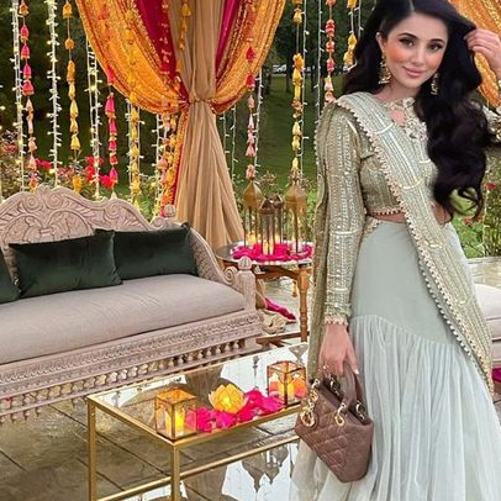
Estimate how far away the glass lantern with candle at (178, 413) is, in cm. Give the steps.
Edge pixels: (175, 386), (175, 440)
Actual size ≈ 16.0 cm
Size in the image = 440 - 386 = 54 px
Focal length ≈ 940 px
Distance = focal length · actual size / size in the image = 940 · 16.0 / 54 = 278.5 cm
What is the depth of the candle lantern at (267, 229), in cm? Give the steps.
Edge pixels: (268, 198), (267, 255)
Actual size ≈ 28.5 cm
Size in the image = √((268 - 267)² + (255 - 198)²) = 57 px
Distance = focal length · actual size / size in the image = 940 · 28.5 / 57 = 470.0 cm
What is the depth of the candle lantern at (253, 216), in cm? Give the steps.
Edge pixels: (255, 180), (247, 243)
Actual size ≈ 32.1 cm
Size in the image = √((255 - 247)² + (243 - 180)²) = 64 px
Distance = focal length · actual size / size in the image = 940 · 32.1 / 64 = 471.5 cm
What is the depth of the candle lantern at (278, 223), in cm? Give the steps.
Edge pixels: (277, 192), (279, 244)
Actual size ≈ 25.6 cm
Size in the image = √((279 - 277)² + (244 - 192)²) = 52 px
Distance = focal length · actual size / size in the image = 940 · 25.6 / 52 = 462.8 cm
